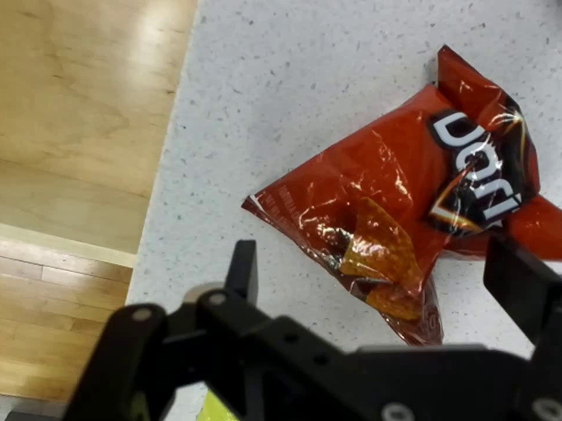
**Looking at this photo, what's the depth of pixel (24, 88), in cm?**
Maybe 34.4 cm.

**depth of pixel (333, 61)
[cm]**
That's 20.3 cm.

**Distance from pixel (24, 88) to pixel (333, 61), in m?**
Approximately 0.269 m.

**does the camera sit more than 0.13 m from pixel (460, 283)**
Yes.

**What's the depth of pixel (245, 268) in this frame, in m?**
Looks like 0.135 m.

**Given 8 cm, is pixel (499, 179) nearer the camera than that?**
No.

